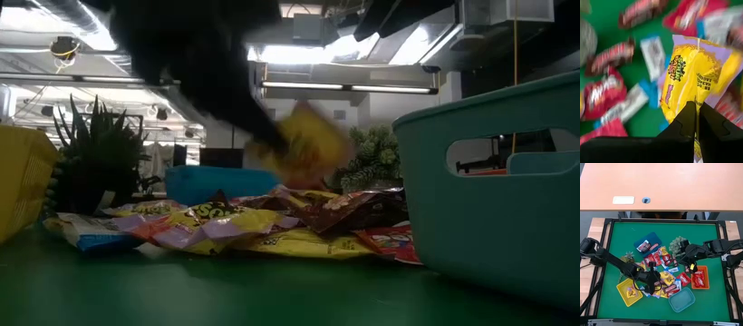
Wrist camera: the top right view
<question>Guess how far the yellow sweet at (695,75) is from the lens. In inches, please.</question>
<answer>4.1 inches.</answer>
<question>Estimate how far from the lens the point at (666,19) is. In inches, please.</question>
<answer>9.5 inches.</answer>
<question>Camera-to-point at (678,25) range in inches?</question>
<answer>8.7 inches.</answer>
